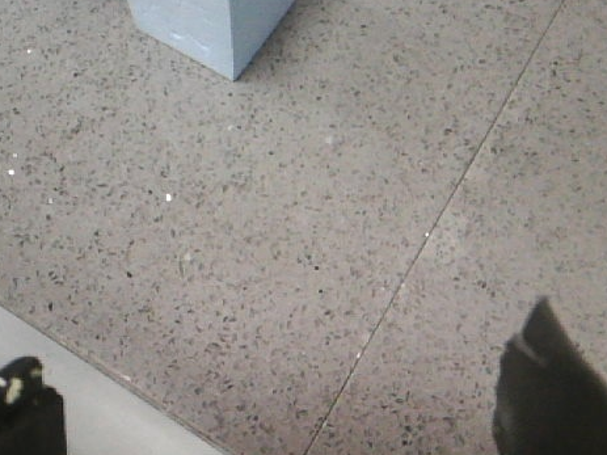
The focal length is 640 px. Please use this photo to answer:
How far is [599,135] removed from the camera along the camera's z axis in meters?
0.315

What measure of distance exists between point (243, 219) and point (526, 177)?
5.16 inches

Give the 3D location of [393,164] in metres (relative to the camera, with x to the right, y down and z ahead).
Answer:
(0.042, -0.029, 0.303)

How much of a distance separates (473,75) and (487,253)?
93 mm

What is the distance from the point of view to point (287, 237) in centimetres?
28.6

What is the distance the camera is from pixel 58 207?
0.934 ft

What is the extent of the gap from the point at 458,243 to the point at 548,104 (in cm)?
8.8

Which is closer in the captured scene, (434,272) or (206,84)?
(434,272)

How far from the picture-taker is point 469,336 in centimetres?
27.5

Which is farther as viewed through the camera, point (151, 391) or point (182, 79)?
point (182, 79)

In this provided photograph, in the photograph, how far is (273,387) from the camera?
262mm

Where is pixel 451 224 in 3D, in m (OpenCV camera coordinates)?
(0.066, -0.001, 0.293)

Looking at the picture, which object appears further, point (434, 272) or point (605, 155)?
point (605, 155)

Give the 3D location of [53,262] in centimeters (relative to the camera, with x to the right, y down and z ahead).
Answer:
(-10.9, 1.5, 27.5)

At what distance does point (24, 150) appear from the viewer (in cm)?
29.4

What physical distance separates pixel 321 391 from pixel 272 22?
0.177 m

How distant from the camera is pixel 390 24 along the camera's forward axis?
332mm

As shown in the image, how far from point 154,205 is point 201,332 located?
63mm

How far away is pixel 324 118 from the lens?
1.016 feet

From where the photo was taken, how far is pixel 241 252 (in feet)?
0.926

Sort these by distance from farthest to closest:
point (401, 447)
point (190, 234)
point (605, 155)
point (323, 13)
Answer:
point (323, 13)
point (605, 155)
point (190, 234)
point (401, 447)

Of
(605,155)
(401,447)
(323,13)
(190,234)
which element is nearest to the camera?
(401,447)

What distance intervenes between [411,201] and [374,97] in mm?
56
